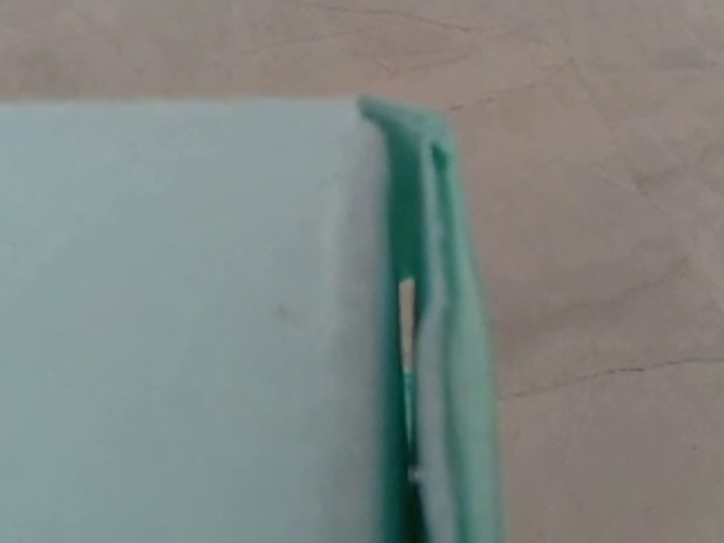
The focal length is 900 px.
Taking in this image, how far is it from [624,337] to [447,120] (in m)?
0.07

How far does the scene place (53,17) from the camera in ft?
0.89

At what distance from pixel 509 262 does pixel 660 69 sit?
0.199 feet

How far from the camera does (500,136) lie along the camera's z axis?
219mm

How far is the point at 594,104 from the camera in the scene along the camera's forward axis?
0.21 meters

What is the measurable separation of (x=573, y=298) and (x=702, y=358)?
0.03 metres

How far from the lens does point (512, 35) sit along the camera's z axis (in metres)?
0.23

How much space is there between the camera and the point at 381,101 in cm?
22.7

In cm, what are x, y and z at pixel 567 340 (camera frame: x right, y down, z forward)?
(4.5, 1.5, 19.6)

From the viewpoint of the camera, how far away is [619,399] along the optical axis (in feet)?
0.62

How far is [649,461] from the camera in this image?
0.18m

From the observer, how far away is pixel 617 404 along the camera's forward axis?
188mm

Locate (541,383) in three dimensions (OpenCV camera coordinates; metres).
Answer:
(0.039, 0.024, 0.194)

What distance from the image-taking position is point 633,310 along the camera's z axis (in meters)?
0.20

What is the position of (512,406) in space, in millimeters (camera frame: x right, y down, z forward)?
(32, 29, 194)

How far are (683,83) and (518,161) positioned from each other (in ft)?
0.14
